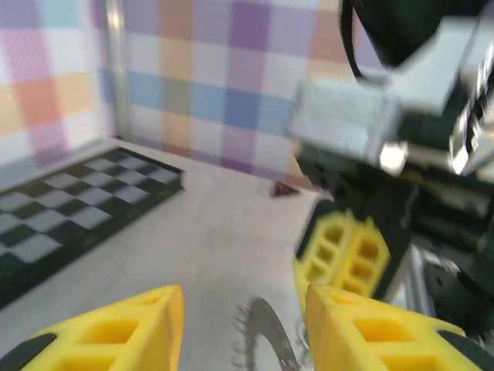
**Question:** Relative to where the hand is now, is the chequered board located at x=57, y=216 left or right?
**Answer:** left

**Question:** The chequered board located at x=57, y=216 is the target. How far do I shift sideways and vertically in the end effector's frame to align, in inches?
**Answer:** 10.5 inches to the left; 6.2 inches down

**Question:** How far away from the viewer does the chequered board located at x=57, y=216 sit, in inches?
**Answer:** approximately 17.1 inches

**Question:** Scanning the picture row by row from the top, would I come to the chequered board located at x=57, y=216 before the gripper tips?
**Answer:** yes

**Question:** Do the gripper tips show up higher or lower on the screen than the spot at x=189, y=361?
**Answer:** higher

